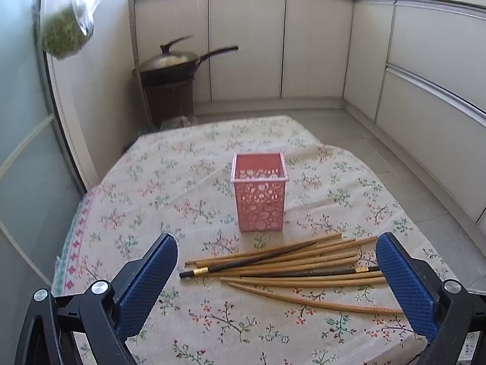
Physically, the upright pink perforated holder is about 121 millimeters in length.
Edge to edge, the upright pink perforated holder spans 69 millimeters.
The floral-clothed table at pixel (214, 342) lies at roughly 224 millimeters from the camera.
